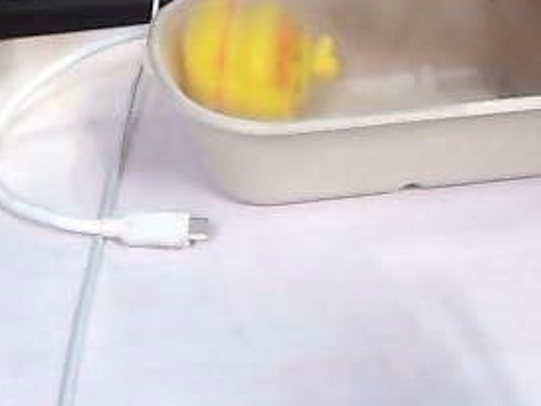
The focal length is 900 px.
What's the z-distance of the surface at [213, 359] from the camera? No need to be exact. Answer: 11 inches.
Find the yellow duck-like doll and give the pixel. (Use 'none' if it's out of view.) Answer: [254, 54]
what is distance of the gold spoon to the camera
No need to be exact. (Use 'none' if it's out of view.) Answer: none
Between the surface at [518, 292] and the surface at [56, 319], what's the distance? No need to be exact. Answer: 6 inches.
